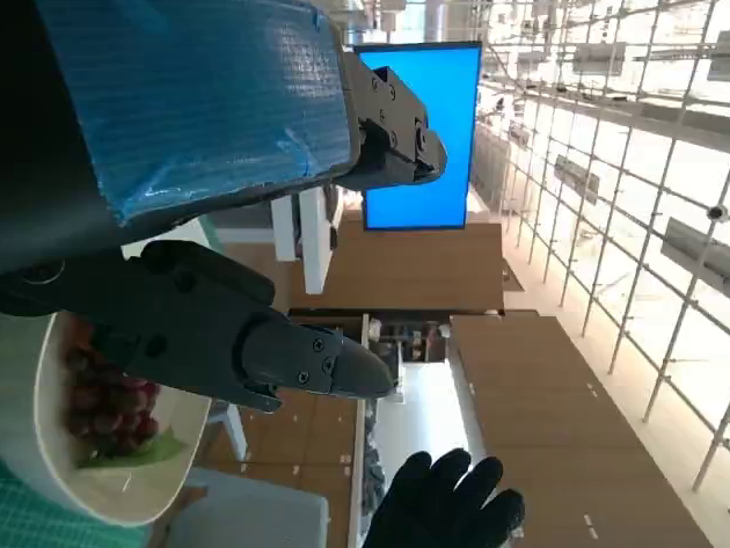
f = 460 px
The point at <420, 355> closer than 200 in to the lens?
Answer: yes
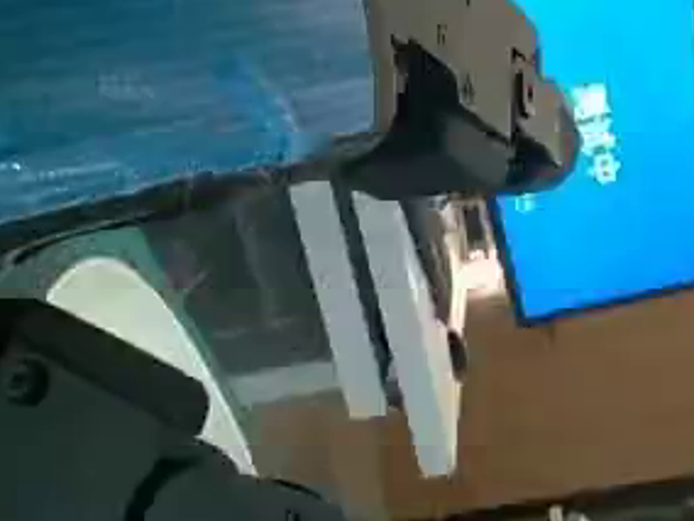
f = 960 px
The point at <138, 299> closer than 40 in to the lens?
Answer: yes
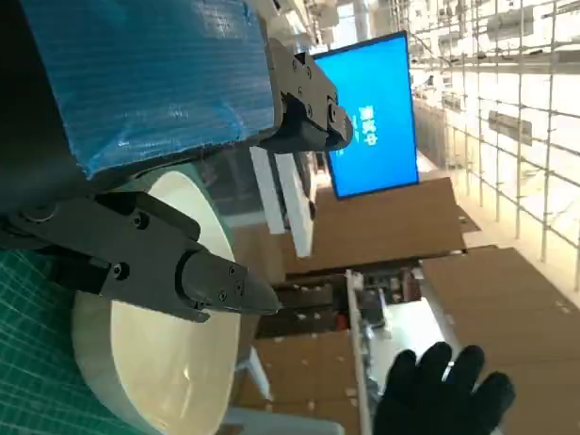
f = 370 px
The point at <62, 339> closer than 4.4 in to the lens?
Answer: no
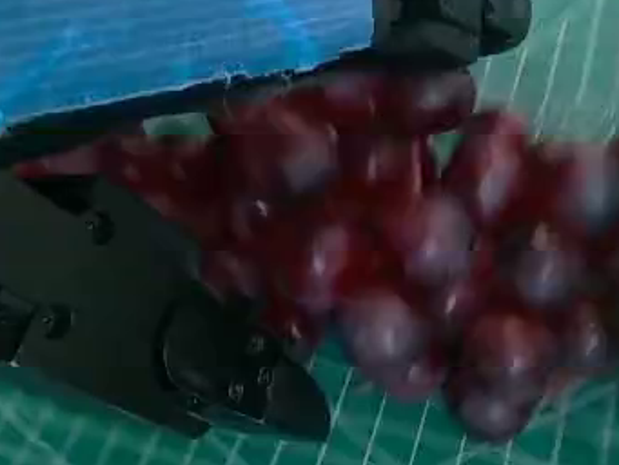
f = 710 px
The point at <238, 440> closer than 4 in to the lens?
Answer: no
